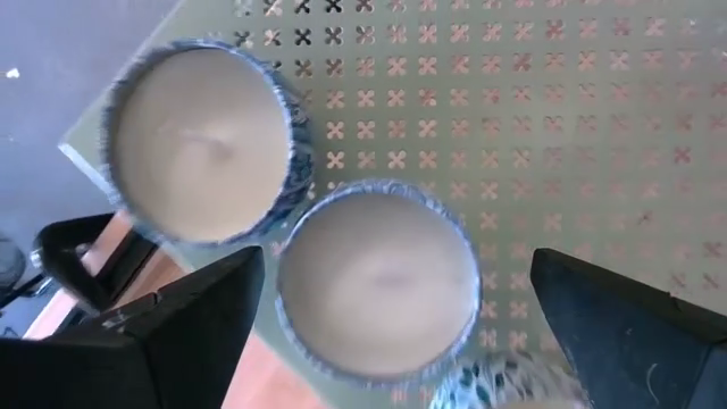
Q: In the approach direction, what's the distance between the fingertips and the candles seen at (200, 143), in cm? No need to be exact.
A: Along the tool axis, the candles seen at (200, 143) sits beyond the tool tip by 1 cm.
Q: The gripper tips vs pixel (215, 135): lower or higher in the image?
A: The gripper tips are lower in the image.
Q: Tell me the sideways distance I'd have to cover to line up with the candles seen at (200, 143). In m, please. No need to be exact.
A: The lateral move that lines the hand up with the candles seen at (200, 143) is 0.06 m to the left.
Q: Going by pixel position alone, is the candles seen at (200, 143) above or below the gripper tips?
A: The candles seen at (200, 143) appears above the gripper tips in the frame.
